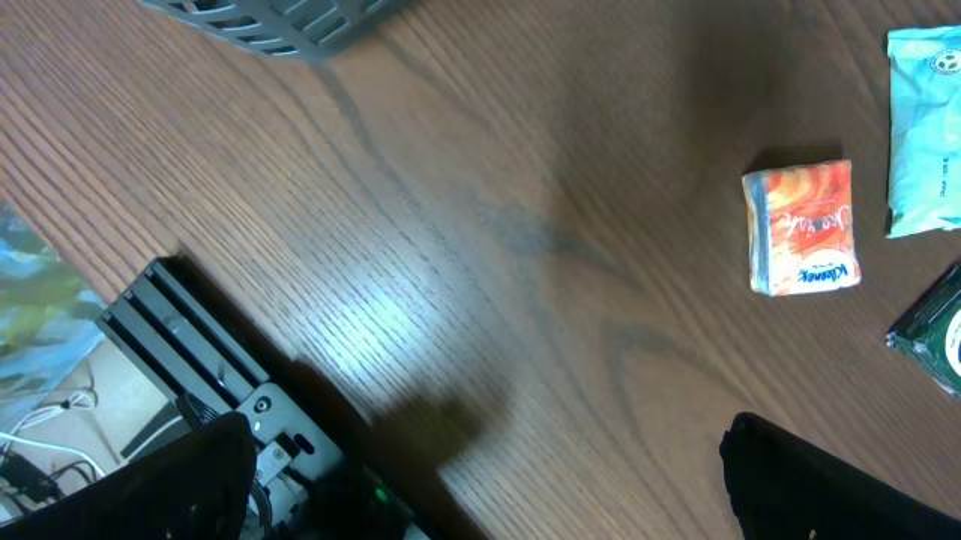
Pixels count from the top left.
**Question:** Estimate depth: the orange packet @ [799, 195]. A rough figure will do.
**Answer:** About 27 cm

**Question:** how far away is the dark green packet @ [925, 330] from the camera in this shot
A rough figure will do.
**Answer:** About 29 cm

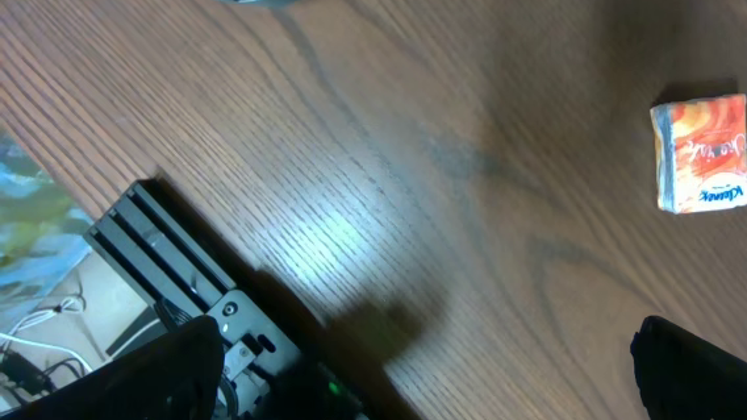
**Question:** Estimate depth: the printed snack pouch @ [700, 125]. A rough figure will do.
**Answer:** About 27 cm

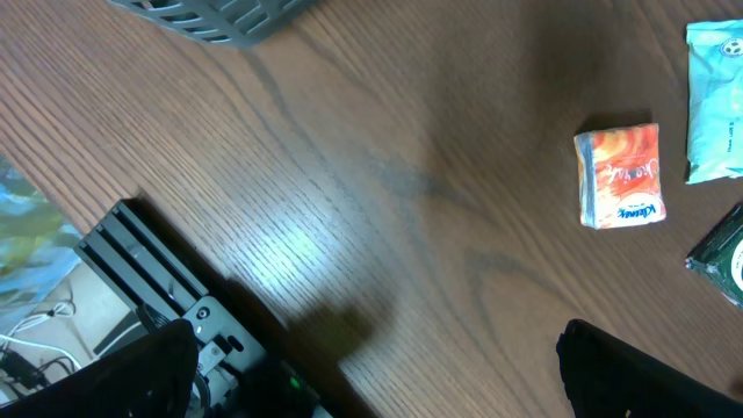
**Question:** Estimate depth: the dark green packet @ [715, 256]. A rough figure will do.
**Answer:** About 29 cm

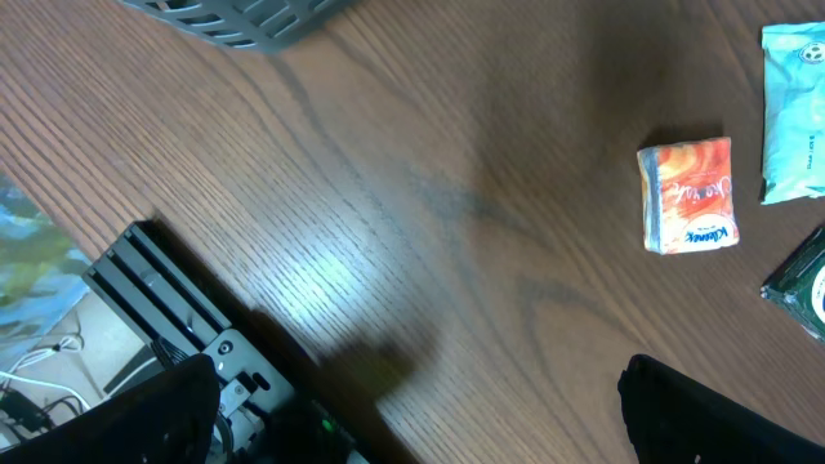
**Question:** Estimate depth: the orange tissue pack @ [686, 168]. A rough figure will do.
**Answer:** About 27 cm

